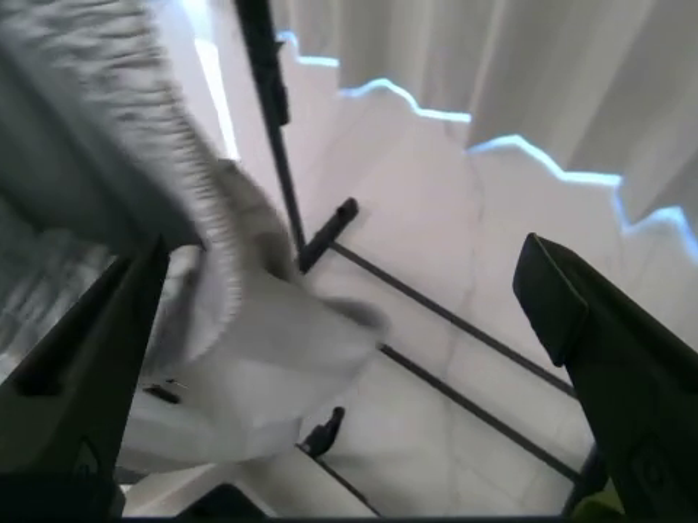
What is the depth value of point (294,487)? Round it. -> roughly 27 in
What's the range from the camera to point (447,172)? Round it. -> roughly 49 in
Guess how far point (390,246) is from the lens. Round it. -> roughly 45 in
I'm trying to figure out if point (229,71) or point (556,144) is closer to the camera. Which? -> point (556,144)
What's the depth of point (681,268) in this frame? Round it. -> roughly 43 in
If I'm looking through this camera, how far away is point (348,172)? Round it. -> roughly 49 in
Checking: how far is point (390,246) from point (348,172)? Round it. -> roughly 10 in
